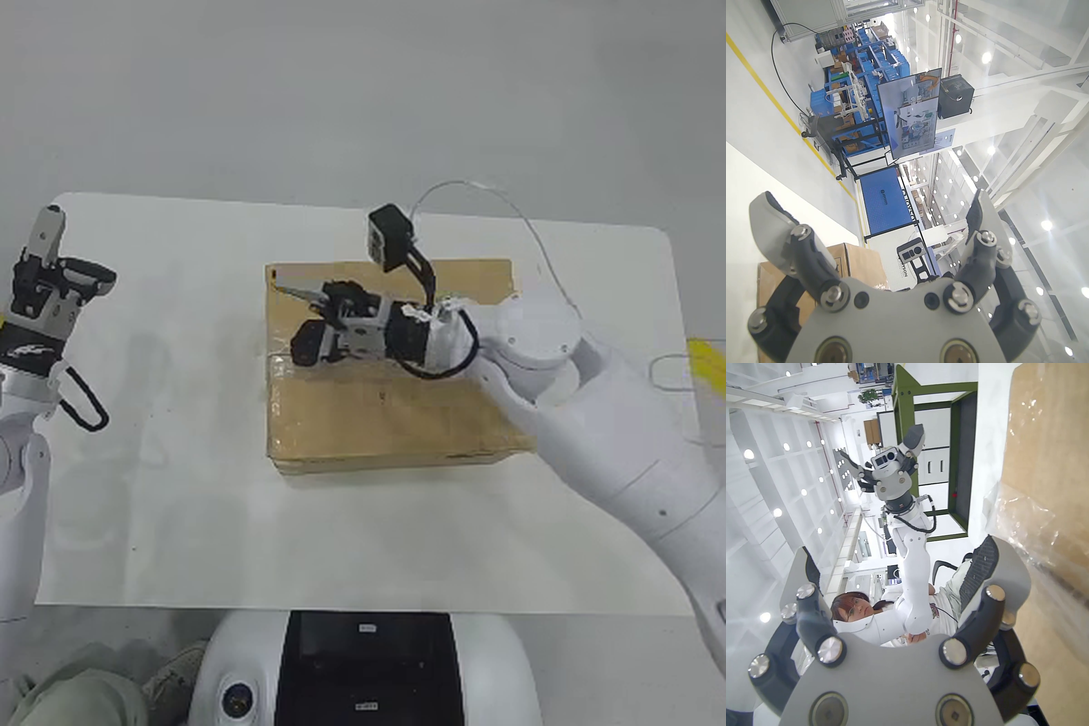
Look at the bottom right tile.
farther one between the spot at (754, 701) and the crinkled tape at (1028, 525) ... spot at (754, 701)
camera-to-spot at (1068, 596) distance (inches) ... 3.5
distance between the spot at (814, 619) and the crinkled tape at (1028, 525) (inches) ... 5.3
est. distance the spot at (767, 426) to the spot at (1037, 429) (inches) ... 235.8
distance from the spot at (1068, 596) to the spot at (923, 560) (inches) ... 13.1
